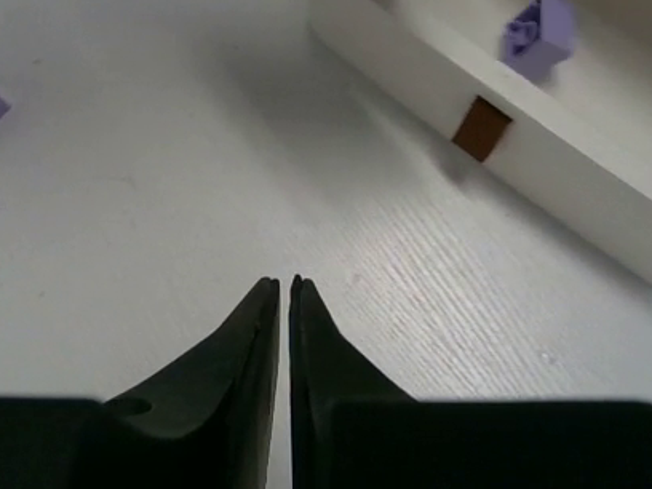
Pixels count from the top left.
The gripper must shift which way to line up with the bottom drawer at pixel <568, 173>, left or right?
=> Right for the bottom drawer at pixel <568, 173>.
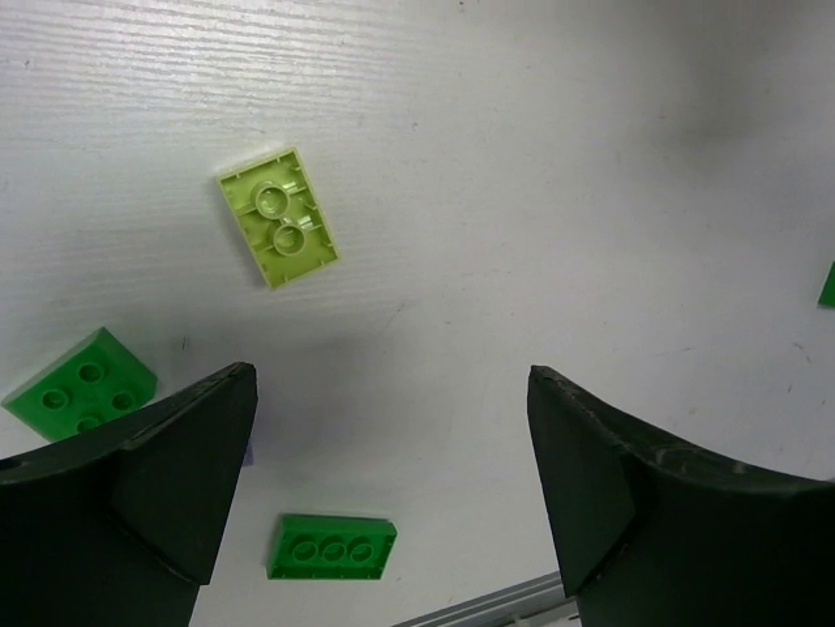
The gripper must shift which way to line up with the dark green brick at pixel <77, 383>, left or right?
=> Left for the dark green brick at pixel <77, 383>.
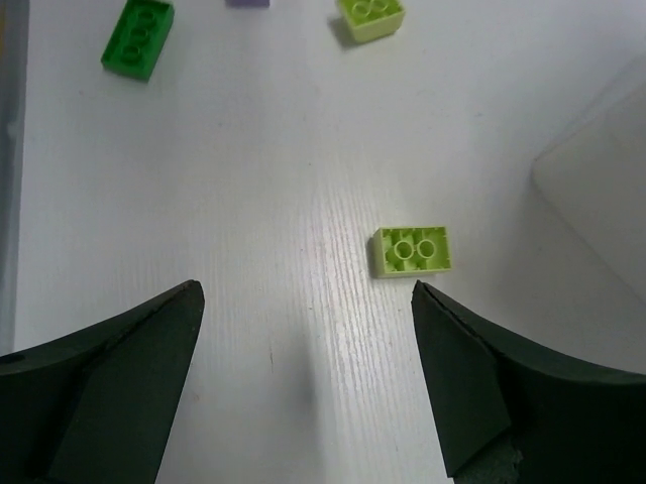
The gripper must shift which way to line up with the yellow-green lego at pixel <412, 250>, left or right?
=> Right for the yellow-green lego at pixel <412, 250>.
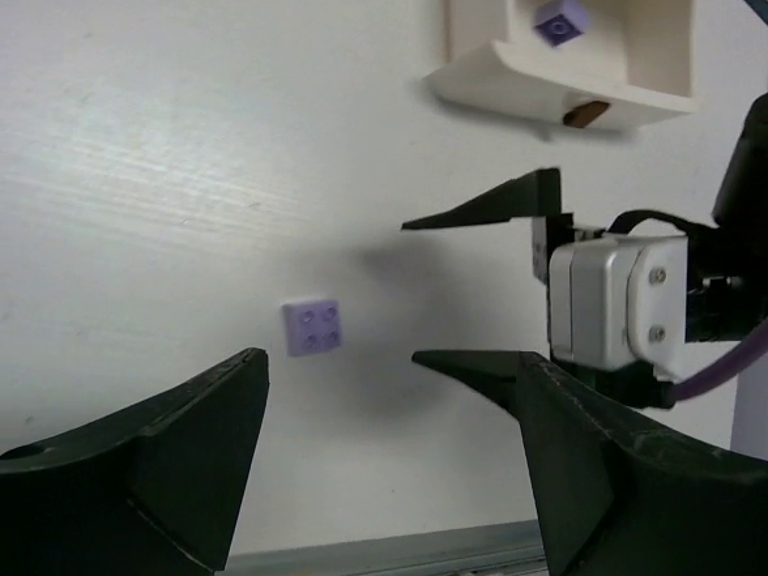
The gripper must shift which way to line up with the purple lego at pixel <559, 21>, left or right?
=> Right for the purple lego at pixel <559, 21>.
